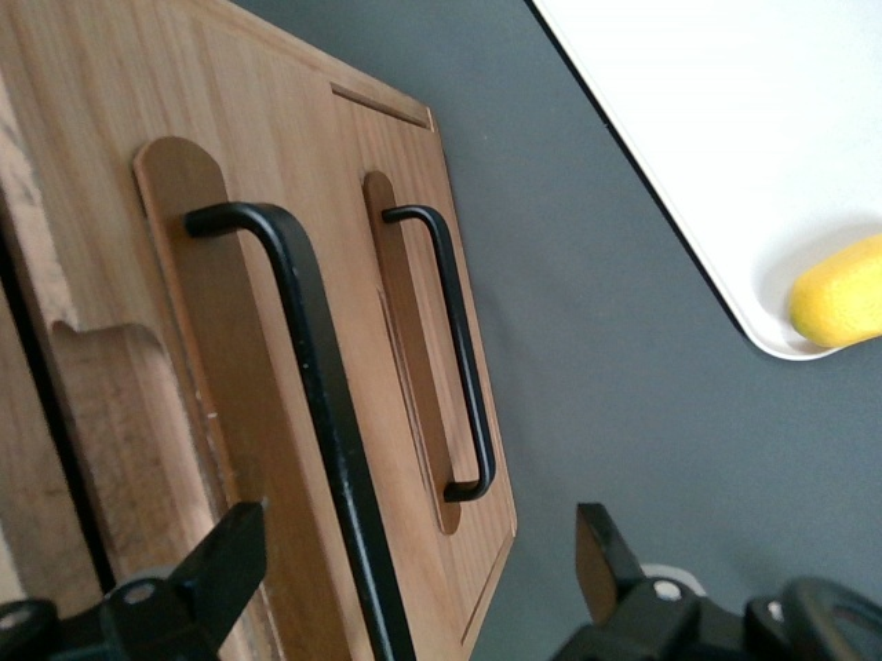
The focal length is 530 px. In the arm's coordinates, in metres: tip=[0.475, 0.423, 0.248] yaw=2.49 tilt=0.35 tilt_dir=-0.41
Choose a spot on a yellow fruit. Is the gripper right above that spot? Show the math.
Yellow fruit: at (837, 295)
Spot straight below the gripper: (553, 330)
Gap right in the picture: about 0.165 m
Gap up in the picture: about 0.038 m
Picture right, in the arm's axes = (cos(yaw), sin(yaw)) = (cos(2.49), sin(2.49)) = (-0.795, 0.606)
Picture up, in the arm's axes = (-sin(yaw), cos(yaw)) = (-0.606, -0.795)
Move = gap right * picture right + gap up * picture up = 0.165 * (-0.795, 0.606) + 0.038 * (-0.606, -0.795) = (-0.154, 0.070) m
Goal = tip + move = (0.475, 0.423) + (-0.154, 0.070) = (0.321, 0.493) m
Distance to move = sqrt((-0.154)^2 + 0.070^2) = 0.169 m
Lined up (within 0.02 m)? 0.169 >= 0.02, so no
